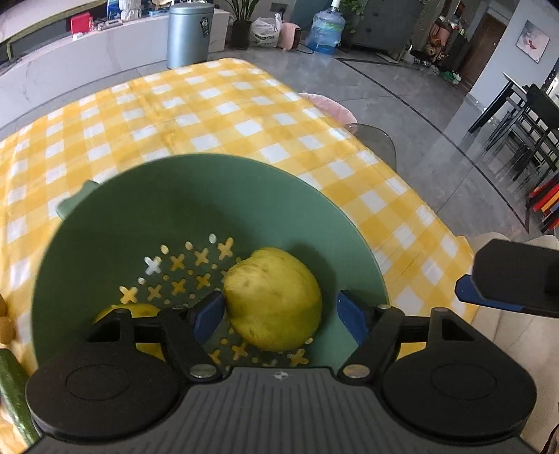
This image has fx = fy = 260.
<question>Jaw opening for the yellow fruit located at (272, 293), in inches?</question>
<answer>2.3</answer>
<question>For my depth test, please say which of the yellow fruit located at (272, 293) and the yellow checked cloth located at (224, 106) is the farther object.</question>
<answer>yellow checked cloth</answer>
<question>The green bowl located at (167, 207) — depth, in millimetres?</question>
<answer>174</answer>
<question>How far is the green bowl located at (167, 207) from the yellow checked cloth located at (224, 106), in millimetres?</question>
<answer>230</answer>
